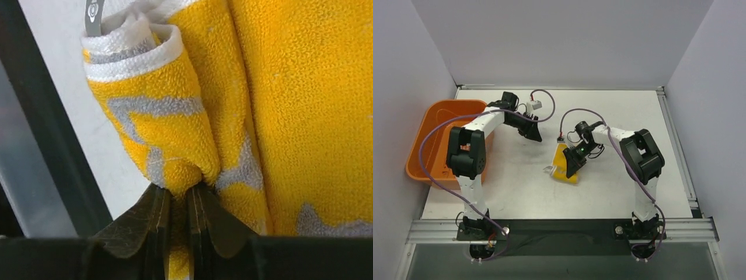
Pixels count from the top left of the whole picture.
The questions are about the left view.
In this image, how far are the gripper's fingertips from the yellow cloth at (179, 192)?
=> 0.030 m
